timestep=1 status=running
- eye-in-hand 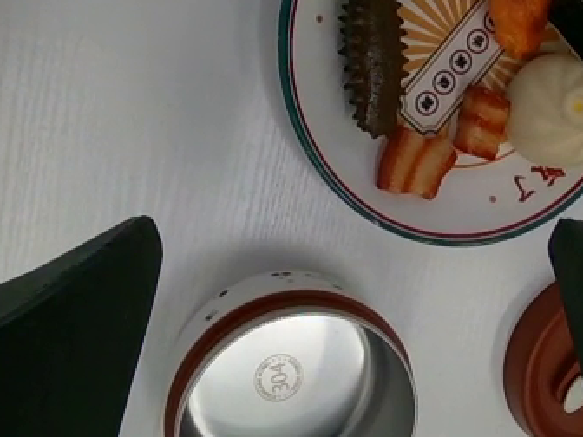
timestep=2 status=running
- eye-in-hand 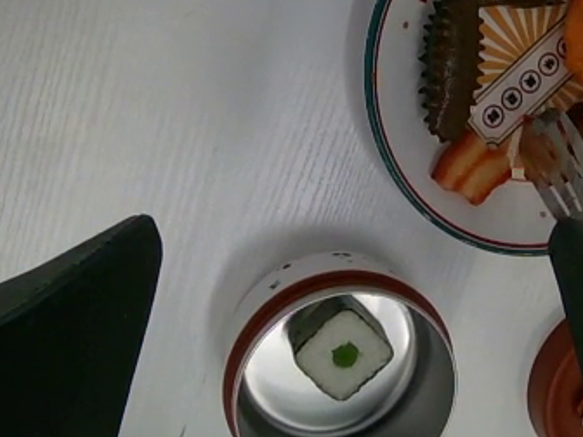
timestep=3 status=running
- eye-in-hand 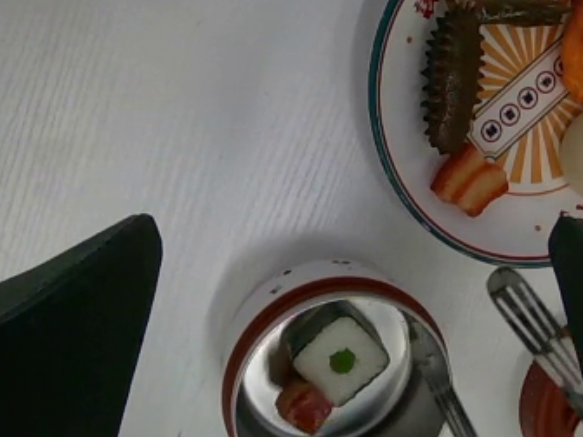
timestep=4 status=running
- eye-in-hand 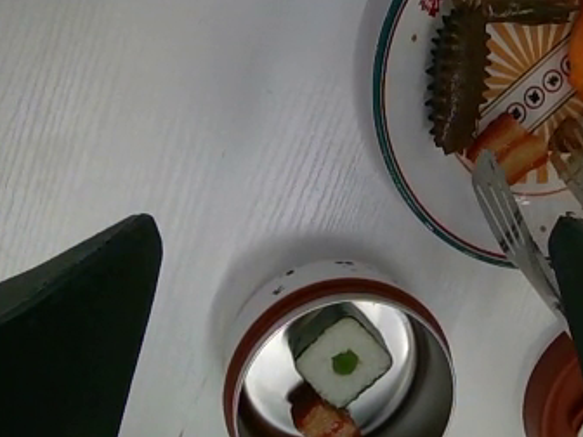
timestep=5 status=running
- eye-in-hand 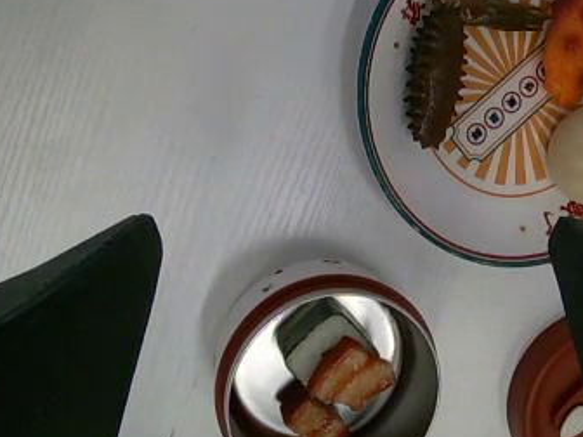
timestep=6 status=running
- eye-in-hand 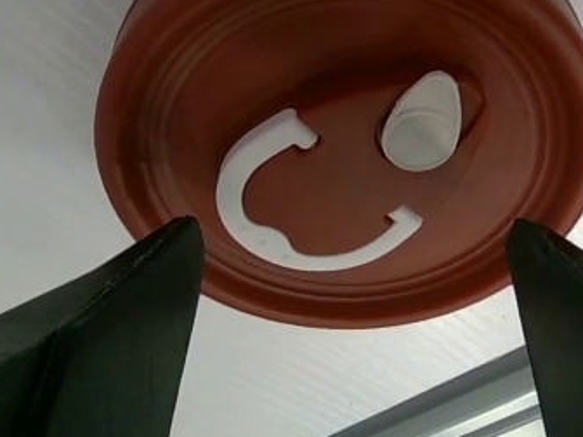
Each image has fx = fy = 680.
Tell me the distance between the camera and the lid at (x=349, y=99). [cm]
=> approximately 13.7 cm
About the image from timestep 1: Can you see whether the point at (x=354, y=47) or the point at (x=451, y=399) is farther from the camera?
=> the point at (x=451, y=399)
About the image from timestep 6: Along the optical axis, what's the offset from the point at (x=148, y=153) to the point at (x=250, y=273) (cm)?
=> approximately 3.1 cm
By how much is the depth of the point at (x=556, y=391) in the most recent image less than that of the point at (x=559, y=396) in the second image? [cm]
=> 27.6 cm
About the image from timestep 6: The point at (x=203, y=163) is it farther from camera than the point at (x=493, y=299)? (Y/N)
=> N
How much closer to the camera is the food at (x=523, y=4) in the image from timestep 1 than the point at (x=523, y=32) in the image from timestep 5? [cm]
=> 5.5 cm
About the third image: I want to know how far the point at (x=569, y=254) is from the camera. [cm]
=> approximately 13.6 cm
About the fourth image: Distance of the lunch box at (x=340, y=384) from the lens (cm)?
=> approximately 35.7 cm
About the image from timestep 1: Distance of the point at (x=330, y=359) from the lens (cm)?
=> approximately 35.5 cm
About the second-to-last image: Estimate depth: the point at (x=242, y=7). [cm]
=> approximately 34.6 cm
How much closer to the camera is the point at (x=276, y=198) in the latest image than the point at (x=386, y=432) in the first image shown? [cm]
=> 18.3 cm
